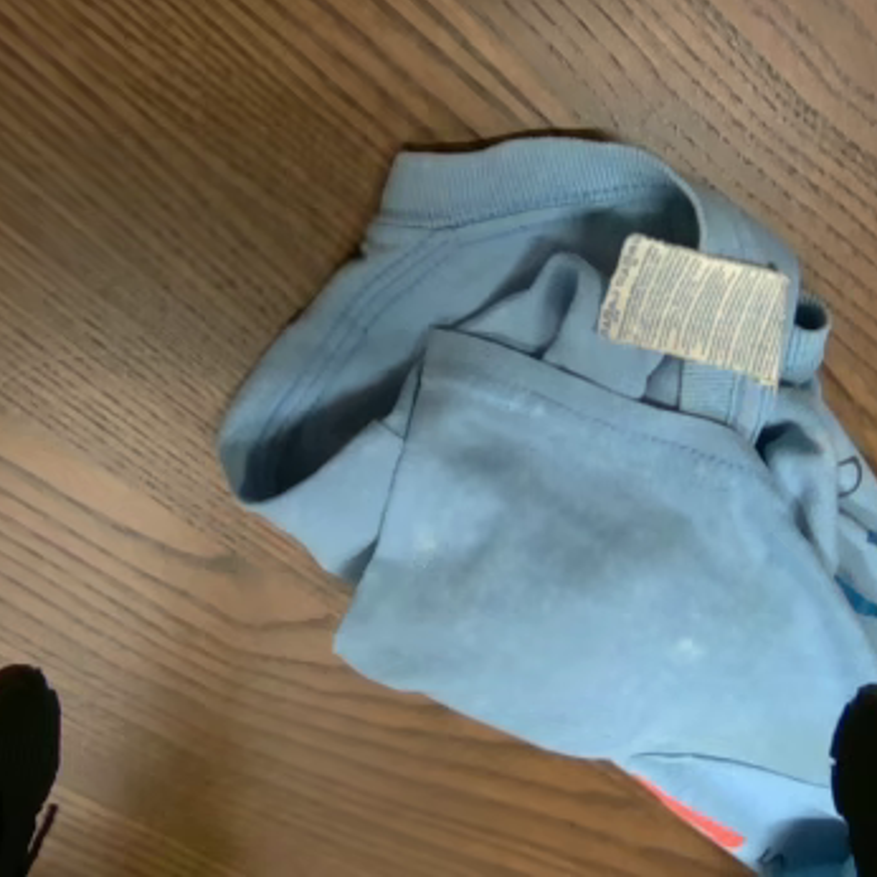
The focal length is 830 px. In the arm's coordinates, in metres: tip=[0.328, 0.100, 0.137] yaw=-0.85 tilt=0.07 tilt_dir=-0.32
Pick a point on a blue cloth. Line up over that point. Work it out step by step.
Blue cloth: pixel (604, 520)
Going straight down, the gripper lands at: (416, 340)
Offset right in the image: about 0.049 m
Offset up in the image: about -0.044 m
Image right, in the arm's axes = (cos(yaw), sin(yaw)) = (cos(-0.85), sin(-0.85)) = (0.660, -0.751)
Image up, in the arm's axes = (-sin(yaw), cos(yaw)) = (0.751, 0.660)
Move = offset right * image right + offset up * image up = 0.049 * (0.660, -0.751) + (-0.044) * (0.751, 0.660) = (-0.001, -0.066) m
Target = tip + move = (0.328, 0.100) + (-0.001, -0.066) = (0.327, 0.034) m
Length of the move = sqrt((-0.001)^2 + (-0.066)^2) = 0.066 m
Lined up before moving (within 0.02 m)? 0.066 >= 0.02, so no
